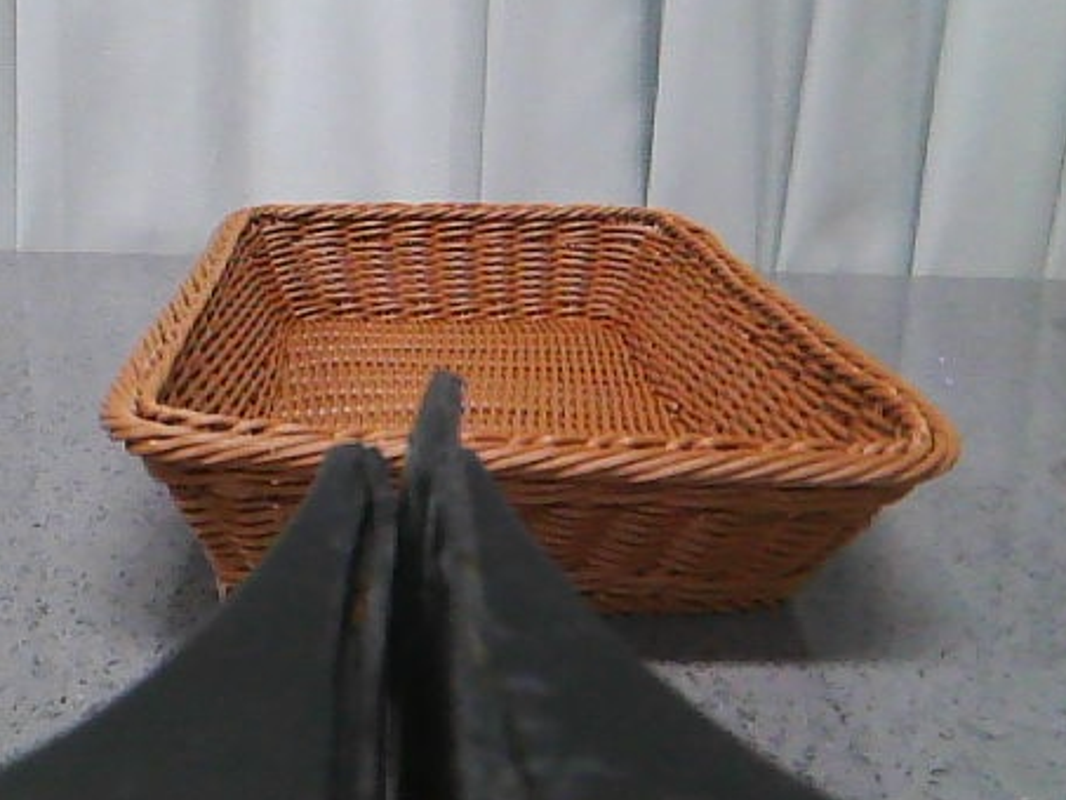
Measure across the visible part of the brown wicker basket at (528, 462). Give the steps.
Real span ≈ 24.0 cm
Edge pixels: (112, 384), (952, 425)
Span in the image = √((952 − 112)² + (425 − 384)²) = 841 px
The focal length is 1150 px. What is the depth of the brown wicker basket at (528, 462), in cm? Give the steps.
Depth = focal length × real span / span in the image = 1150 × 24.0 / 841 = 32.8 cm
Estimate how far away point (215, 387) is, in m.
0.424
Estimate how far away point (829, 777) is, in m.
0.281
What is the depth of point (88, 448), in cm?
46.2
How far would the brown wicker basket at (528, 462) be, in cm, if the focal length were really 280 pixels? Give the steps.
Depth = focal length × real span / span in the image = 280 × 24.0 / 841 = 8.0 cm
